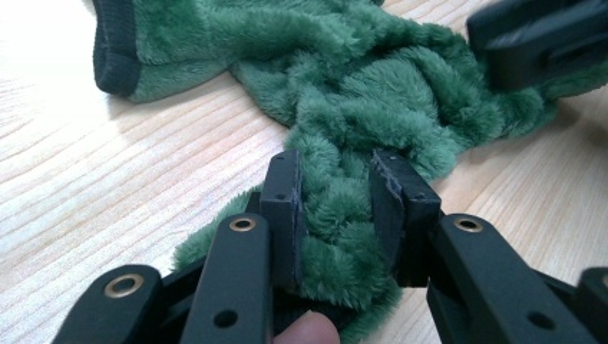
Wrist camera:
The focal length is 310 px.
Q: Which is closest to the camera between the surface at (x=76, y=19) and the surface at (x=191, y=198)? Return JSON.
A: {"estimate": "surface at (x=191, y=198)"}
Q: In this image, which is closer: the surface at (x=564, y=171) or the surface at (x=547, y=228)? Return JSON.
A: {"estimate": "surface at (x=547, y=228)"}
Q: ok so the surface at (x=125, y=198) and the surface at (x=326, y=306), which one is further away from the camera in this shot
Return JSON.
A: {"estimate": "surface at (x=125, y=198)"}
Q: So how far is the surface at (x=76, y=19) from the surface at (x=125, y=198) in millimetres? Return JSON.
A: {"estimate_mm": 106}
